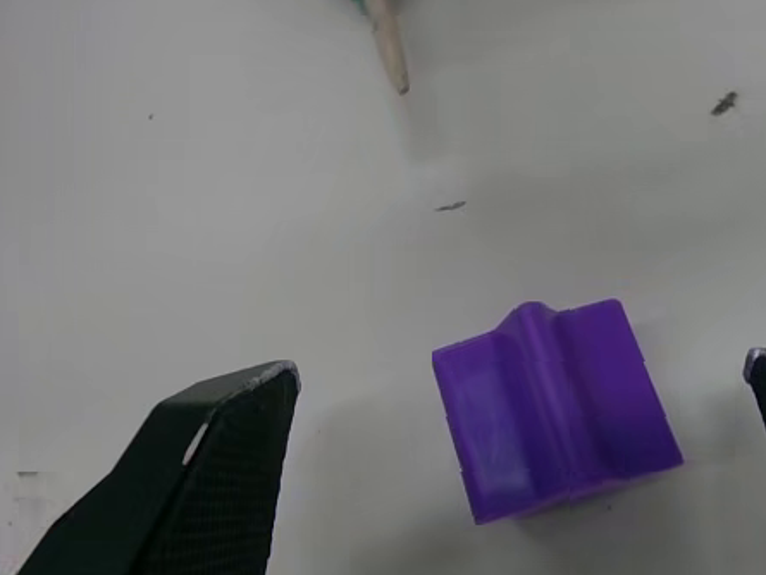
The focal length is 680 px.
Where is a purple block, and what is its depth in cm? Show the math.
Pixel: (558, 408)
Edge pixels: (451, 435), (646, 369)
Size in the image = sqrt((646 - 451)**2 + (435 - 369)**2) = 206 px
Real size ~ 3.0 cm
Distance = focal length * real size / size in the image = 680 * 3.0 / 206 = 9.9 cm
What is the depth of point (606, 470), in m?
0.09
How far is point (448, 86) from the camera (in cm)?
14.8
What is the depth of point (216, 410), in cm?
7.3
